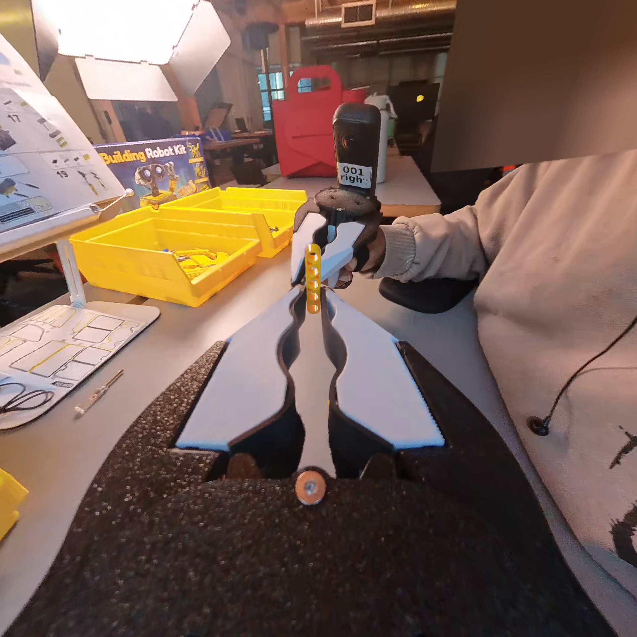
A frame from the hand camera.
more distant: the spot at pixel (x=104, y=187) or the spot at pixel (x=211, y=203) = The spot at pixel (x=211, y=203)
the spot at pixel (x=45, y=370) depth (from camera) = 0.327 metres
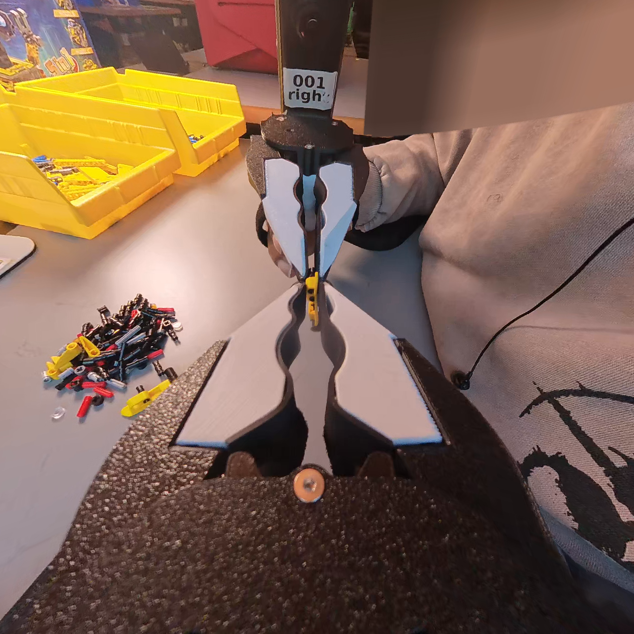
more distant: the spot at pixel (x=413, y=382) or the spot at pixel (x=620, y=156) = The spot at pixel (x=620, y=156)
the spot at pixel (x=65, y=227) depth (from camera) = 0.335 metres
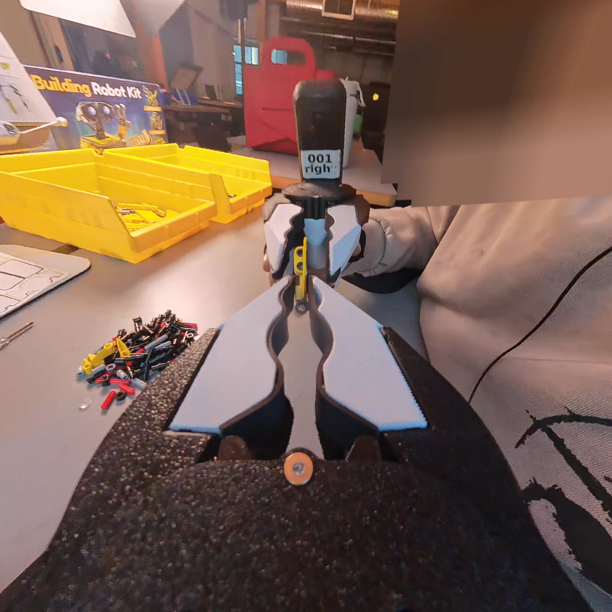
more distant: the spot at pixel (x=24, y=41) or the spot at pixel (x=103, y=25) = The spot at pixel (x=103, y=25)
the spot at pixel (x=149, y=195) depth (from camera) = 0.538 metres
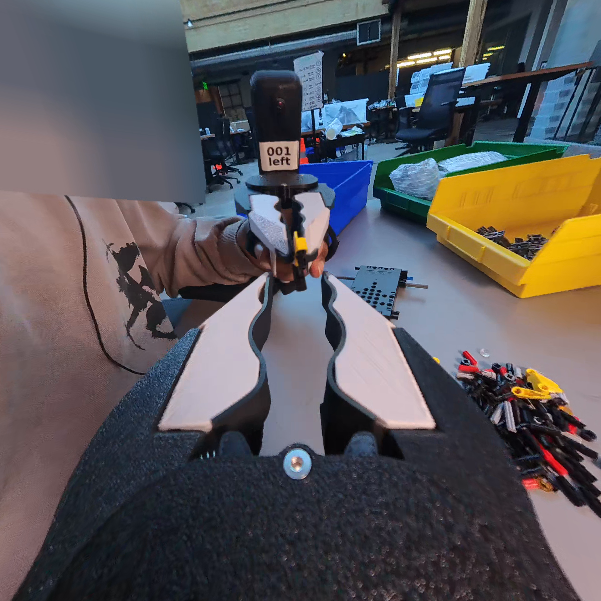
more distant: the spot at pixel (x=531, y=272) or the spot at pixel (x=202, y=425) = The spot at pixel (x=531, y=272)
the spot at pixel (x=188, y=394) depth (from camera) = 0.070 metres
